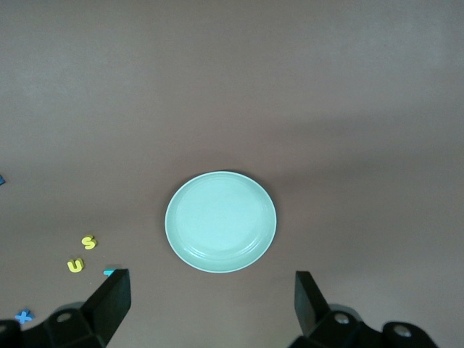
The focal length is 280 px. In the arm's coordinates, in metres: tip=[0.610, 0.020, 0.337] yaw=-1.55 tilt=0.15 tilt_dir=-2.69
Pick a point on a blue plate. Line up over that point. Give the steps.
Blue plate: at (221, 220)
Going straight down, the gripper lands at: (213, 161)
Error right in the picture ≈ 0.012 m
Error up in the picture ≈ -0.113 m
Picture right, in the arm's axes = (cos(yaw), sin(yaw)) = (cos(-1.55), sin(-1.55)) = (0.021, -1.000)
Picture up, in the arm's axes = (-sin(yaw), cos(yaw)) = (1.000, 0.021)
Move = error right × picture right + error up × picture up = 0.012 × (0.021, -1.000) + (-0.113) × (1.000, 0.021) = (-0.113, -0.014) m
Target = tip + move = (0.610, 0.020) + (-0.113, -0.014) = (0.497, 0.006) m
Distance to move = √((-0.113)² + (-0.014)²) = 0.114 m
Already lined up (within 0.02 m)? 0.114 ≥ 0.02, so no
